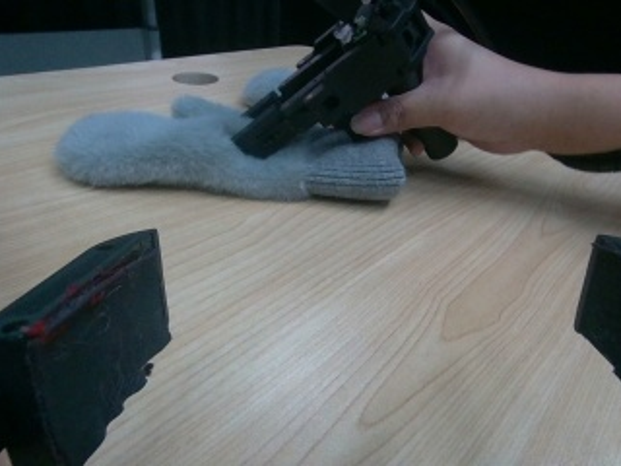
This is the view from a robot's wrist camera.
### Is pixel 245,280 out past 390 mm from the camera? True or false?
false

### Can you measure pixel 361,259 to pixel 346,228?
30 mm

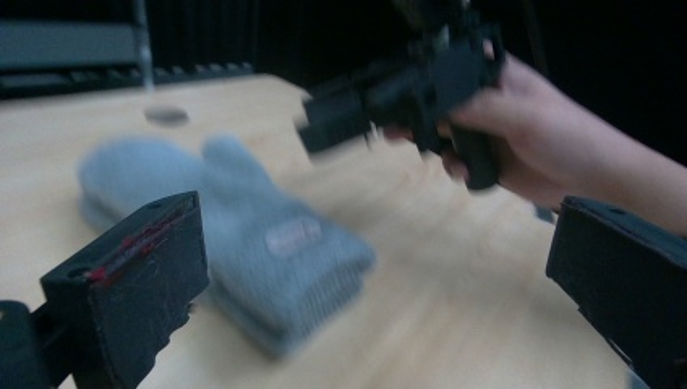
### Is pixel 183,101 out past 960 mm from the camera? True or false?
false

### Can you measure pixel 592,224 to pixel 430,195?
337 mm

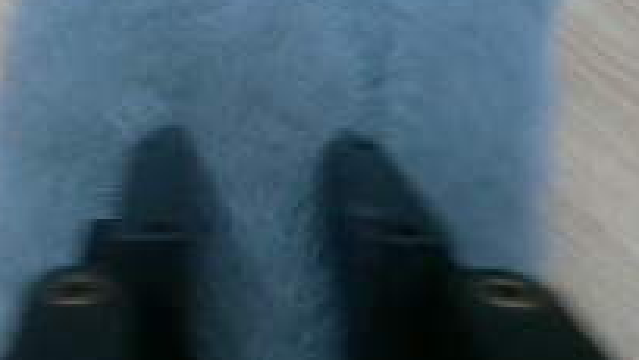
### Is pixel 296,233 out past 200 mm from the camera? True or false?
false

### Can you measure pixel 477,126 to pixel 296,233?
42 mm

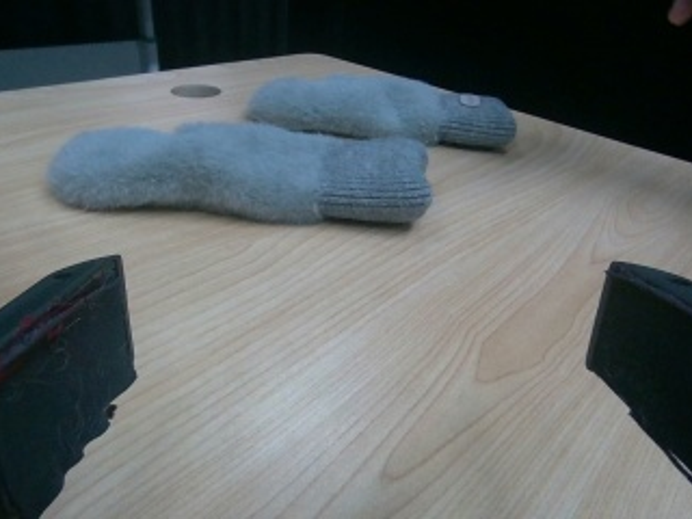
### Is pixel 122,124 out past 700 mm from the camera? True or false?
false

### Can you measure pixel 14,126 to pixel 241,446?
341 mm

